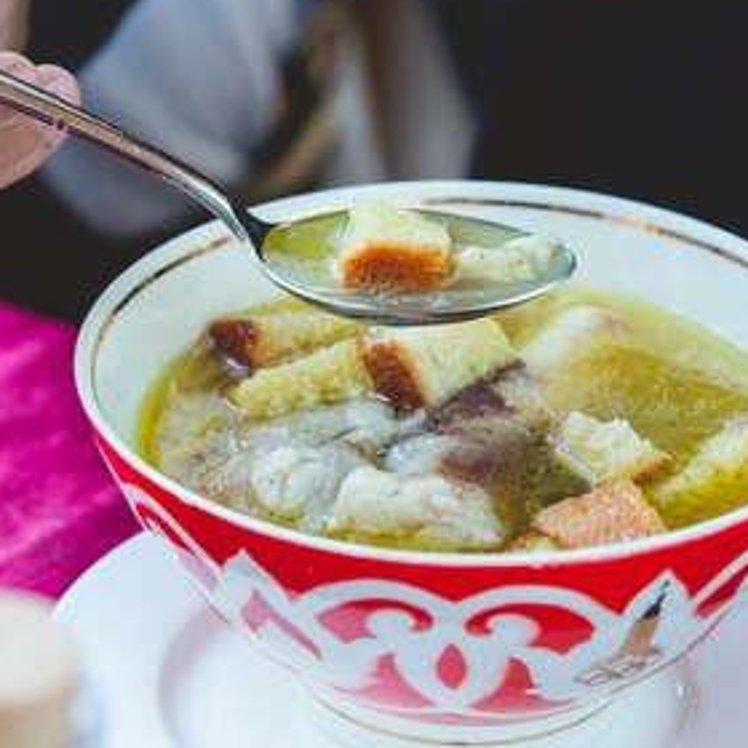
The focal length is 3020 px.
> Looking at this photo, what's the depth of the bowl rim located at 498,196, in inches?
Approx. 28.2 inches
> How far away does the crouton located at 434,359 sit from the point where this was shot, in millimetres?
Approx. 673 millimetres
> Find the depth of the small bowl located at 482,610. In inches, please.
Approx. 22.7 inches
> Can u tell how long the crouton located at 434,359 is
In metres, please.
Approx. 0.032 metres
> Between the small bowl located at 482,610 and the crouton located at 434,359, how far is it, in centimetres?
Approx. 10.7 centimetres
